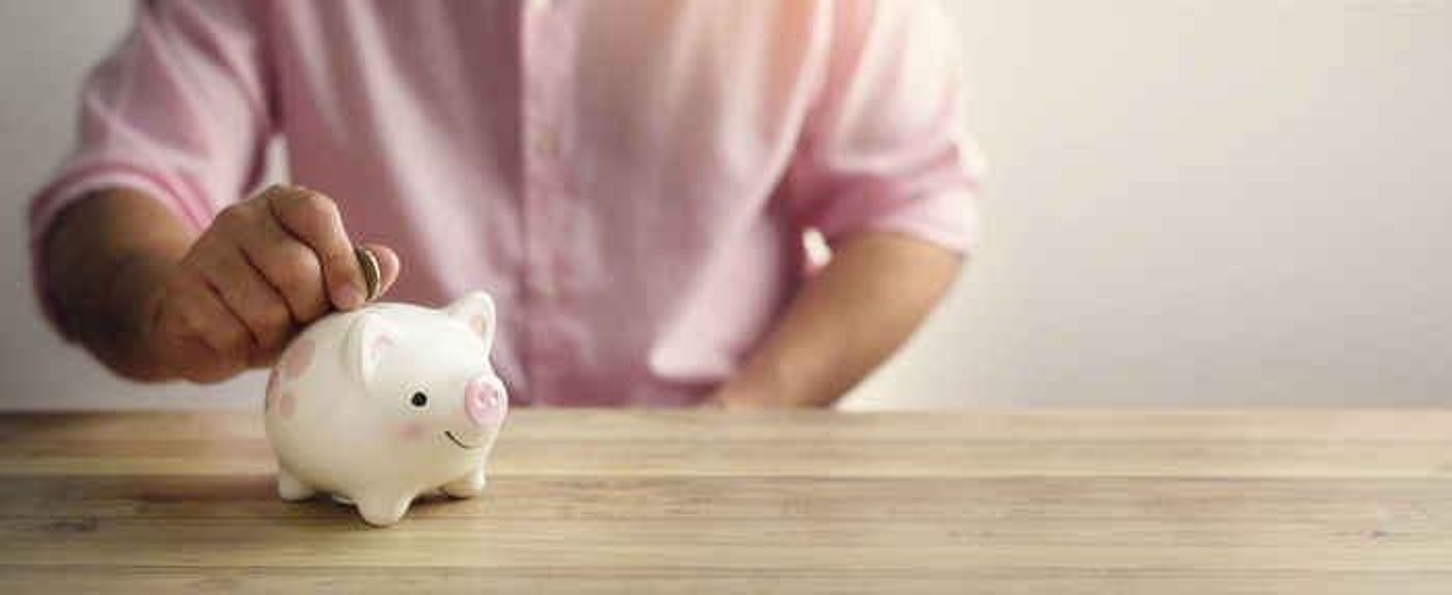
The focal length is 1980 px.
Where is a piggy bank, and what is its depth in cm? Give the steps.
Position in the image: (386, 405)
Edge pixels: (278, 455), (488, 359)
Apparent span = √((488 - 278)² + (455 - 359)²) = 231 px
Actual span ≈ 10.5 cm
Distance = focal length × actual span / apparent span = 1980 × 10.5 / 231 = 90.0 cm
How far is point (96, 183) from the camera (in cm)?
124.6
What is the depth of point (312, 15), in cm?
133.7
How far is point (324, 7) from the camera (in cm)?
133.7
